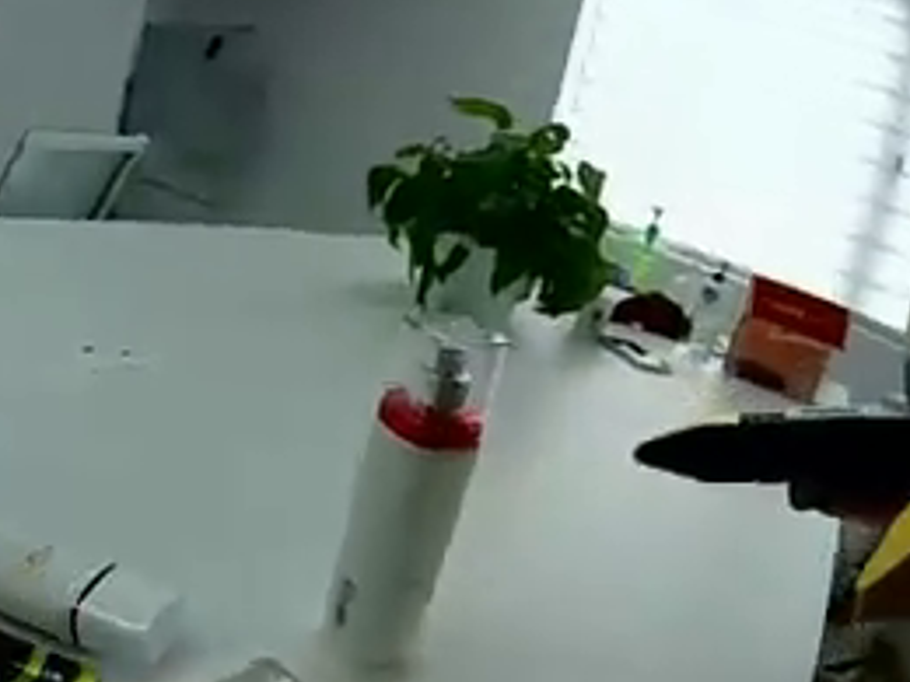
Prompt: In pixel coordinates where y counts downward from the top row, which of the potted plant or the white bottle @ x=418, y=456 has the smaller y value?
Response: the potted plant

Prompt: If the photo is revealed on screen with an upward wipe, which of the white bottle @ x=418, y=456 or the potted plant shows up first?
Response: the white bottle

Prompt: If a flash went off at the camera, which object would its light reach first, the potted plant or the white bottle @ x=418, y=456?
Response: the white bottle

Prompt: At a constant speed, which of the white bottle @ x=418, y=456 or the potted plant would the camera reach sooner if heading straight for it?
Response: the white bottle

